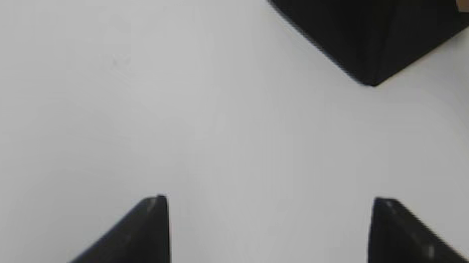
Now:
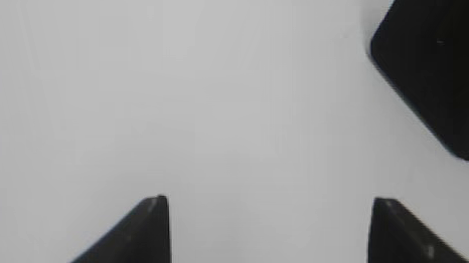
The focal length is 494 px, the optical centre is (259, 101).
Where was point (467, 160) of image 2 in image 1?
[374, 86]
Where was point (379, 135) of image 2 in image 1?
[289, 76]
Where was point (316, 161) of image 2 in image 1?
[230, 115]
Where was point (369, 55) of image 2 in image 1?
out of view
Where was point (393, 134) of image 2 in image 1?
[302, 73]
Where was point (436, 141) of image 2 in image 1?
[343, 72]
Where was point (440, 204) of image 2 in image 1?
[355, 133]
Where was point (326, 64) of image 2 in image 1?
[225, 13]
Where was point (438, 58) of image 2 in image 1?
out of view
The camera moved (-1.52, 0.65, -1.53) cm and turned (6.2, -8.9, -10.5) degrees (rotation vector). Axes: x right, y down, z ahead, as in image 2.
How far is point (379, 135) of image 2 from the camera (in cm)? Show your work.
Same point in image 1: (289, 76)
Lens distortion: small
Without the rotation = (289, 76) rotated by (-6.2, 8.9, 10.5) degrees = (366, 143)
Disparity in x = 366 - 379 = -13 px
Pixels from centre = 366 - 259 = 107 px
Depth = (focal length * move right - pixels from centre * move ahead) / disparity = (494 * (-1.52) - 107 * (-1.53)) / (-13) = (-750.88 - (-163.71)) / (-13) = -587.17 / (-13) = 45.2 cm
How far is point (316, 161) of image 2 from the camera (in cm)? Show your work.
Same point in image 1: (230, 115)
Lens distortion: small
Without the rotation = (230, 115) rotated by (-6.2, 8.9, 10.5) degrees = (300, 170)
Disparity in x = 300 - 316 = -16 px
Pixels from centre = 300 - 259 = 41 px
Depth = (focal length * move right - pixels from centre * move ahead) / disparity = (494 * (-1.52) - 41 * (-1.53)) / (-16) = (-750.88 - (-62.73)) / (-16) = -688.15 / (-16) = 43.0 cm
